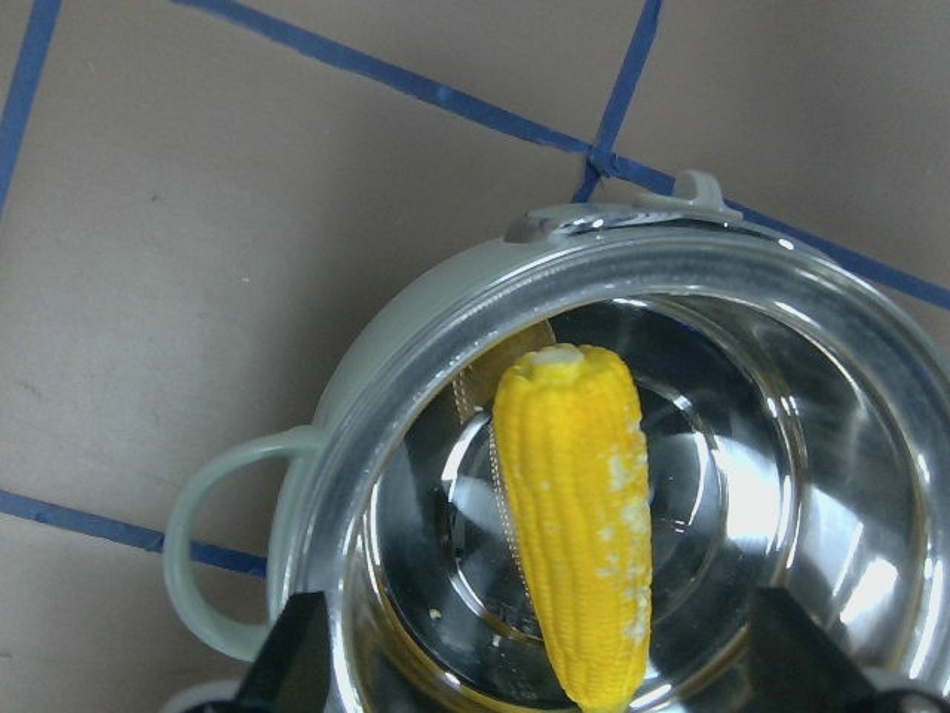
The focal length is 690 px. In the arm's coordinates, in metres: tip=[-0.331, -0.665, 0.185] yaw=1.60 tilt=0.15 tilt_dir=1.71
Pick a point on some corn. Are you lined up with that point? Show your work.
Corn: pixel (569, 438)
Going straight down, the gripper lands at: (464, 464)
Gap right in the image ≈ 0.031 m
Gap up in the image ≈ 0.022 m
Image right, in the arm's axes = (cos(yaw), sin(yaw)) = (cos(1.60), sin(1.60)) = (-0.029, 1.000)
Image up, in the arm's axes = (-sin(yaw), cos(yaw)) = (-1.000, -0.029)
Move = gap right · image right + gap up · image up = 0.031 · (-0.029, 1.000) + 0.022 · (-1.000, -0.029) = (-0.023, 0.030) m
Target = tip + move = (-0.331, -0.665) + (-0.023, 0.030) = (-0.354, -0.635) m
Length of the move = √((-0.023)² + 0.030²) = 0.038 m
Lined up (within 0.02 m)? 0.038 ≥ 0.02, so no
